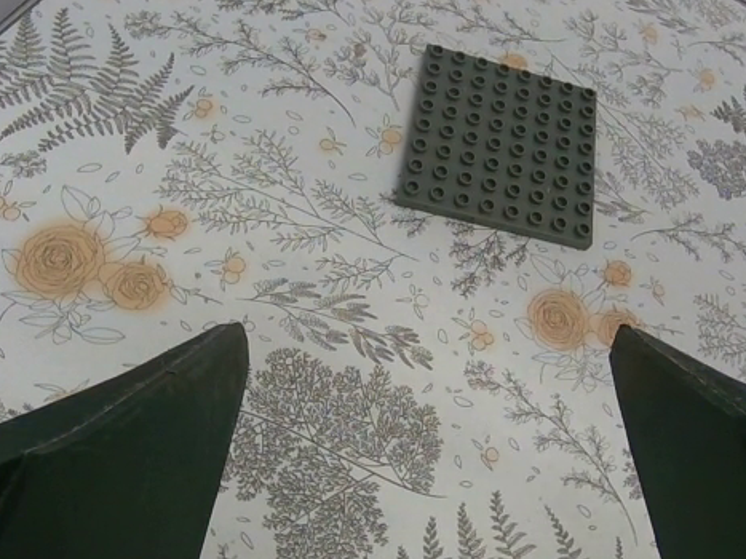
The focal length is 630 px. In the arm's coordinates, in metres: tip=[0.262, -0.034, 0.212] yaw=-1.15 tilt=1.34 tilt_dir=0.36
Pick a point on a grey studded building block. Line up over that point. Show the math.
Grey studded building block: at (500, 150)
Where the gripper would land: (331, 464)
Offset right in the image: about 0.092 m
Offset up in the image: about 0.200 m
Image right, in the arm's axes = (cos(yaw), sin(yaw)) = (cos(-1.15), sin(-1.15)) = (0.408, -0.913)
Image up, in the arm's axes = (-sin(yaw), cos(yaw)) = (0.913, 0.408)
Move = offset right * image right + offset up * image up = 0.092 * (0.408, -0.913) + 0.200 * (0.913, 0.408) = (0.220, -0.002) m
Target = tip + move = (0.262, -0.034) + (0.220, -0.002) = (0.482, -0.036) m
Length of the move = sqrt(0.220^2 + (-0.002)^2) = 0.220 m
Lined up before the move (within 0.02 m)? 0.220 >= 0.02, so no
